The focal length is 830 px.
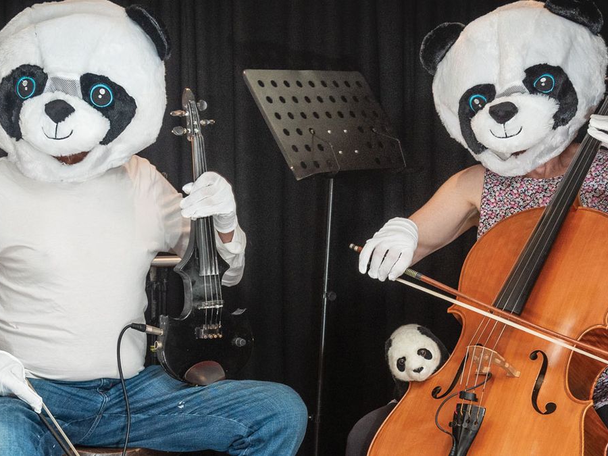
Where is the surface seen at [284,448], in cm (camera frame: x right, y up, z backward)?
(-5, -51, -192)

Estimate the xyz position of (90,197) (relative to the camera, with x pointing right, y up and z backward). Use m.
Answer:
(-0.52, 0.07, -2.00)

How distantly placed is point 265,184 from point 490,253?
110 centimetres

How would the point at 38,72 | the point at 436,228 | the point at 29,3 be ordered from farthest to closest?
1. the point at 29,3
2. the point at 436,228
3. the point at 38,72

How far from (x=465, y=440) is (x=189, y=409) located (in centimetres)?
66

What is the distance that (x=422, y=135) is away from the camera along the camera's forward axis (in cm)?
287

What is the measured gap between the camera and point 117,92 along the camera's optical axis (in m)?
1.90

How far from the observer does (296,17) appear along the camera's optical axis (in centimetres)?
283

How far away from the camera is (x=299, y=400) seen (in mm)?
1978

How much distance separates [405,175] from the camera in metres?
2.90

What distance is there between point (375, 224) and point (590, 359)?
1.27 metres

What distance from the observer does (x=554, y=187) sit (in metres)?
2.12

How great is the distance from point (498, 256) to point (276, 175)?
3.66 feet

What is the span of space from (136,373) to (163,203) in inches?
17.3

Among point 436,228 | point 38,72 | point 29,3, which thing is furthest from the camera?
point 29,3

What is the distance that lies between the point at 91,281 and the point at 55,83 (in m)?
0.47

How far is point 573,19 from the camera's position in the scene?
204 cm

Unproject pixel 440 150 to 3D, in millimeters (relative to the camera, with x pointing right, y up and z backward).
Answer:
(469, 264, -2862)

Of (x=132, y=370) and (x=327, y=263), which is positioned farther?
(x=327, y=263)

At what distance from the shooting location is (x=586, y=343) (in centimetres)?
170

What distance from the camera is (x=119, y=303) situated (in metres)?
2.00

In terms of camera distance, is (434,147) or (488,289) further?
(434,147)

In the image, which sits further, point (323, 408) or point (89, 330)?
point (323, 408)
